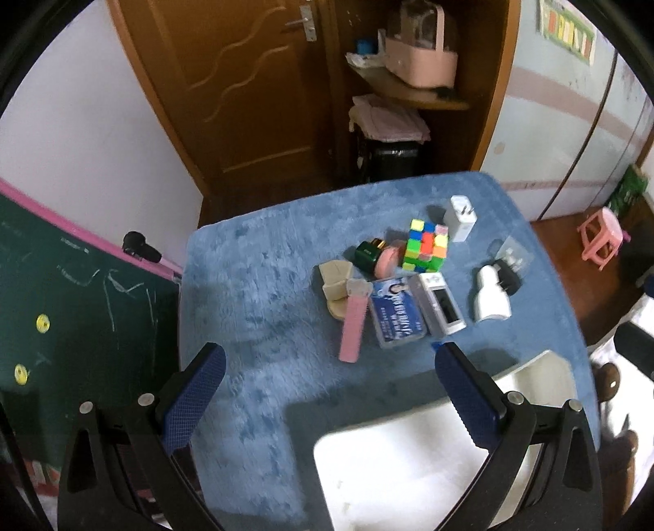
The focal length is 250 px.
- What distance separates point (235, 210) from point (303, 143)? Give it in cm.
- approx. 53.4 cm
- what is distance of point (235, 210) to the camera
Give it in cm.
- approx. 132.9 cm
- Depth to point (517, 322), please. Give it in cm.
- approx. 29.0 cm
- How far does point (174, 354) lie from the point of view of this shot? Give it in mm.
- approx. 445 mm
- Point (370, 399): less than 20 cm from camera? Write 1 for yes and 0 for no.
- 0
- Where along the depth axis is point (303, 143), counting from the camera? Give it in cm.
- approx. 118.6 cm
